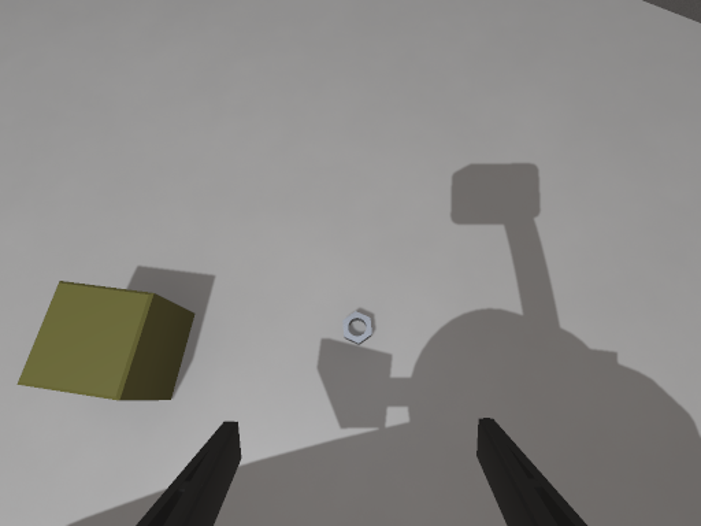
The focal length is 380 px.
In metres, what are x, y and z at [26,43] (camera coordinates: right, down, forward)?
(-0.269, -0.183, 0.315)

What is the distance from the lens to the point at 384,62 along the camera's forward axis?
0.292 metres

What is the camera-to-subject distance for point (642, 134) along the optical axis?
0.260 metres

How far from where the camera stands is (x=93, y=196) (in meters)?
0.262

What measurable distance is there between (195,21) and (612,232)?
354mm

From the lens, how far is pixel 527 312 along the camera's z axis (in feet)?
0.730

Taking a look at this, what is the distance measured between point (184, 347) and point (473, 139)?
23.2cm

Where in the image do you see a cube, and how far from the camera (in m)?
(108, 344), 0.176 m

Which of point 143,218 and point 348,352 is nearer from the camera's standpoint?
point 348,352

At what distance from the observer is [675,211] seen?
0.788 ft

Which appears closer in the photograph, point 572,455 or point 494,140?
point 572,455

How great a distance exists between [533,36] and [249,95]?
8.82 inches

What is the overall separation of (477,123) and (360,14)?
0.139 meters

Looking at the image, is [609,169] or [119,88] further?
[119,88]

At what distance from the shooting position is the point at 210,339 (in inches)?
8.87

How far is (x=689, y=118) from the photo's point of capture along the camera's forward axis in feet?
0.863

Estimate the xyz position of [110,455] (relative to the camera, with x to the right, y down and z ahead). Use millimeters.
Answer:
(-131, 105, 206)

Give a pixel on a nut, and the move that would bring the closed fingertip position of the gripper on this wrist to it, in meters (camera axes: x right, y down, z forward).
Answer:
(364, 321), offset (0.006, -0.026, 0.088)

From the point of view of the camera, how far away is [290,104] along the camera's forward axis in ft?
0.924
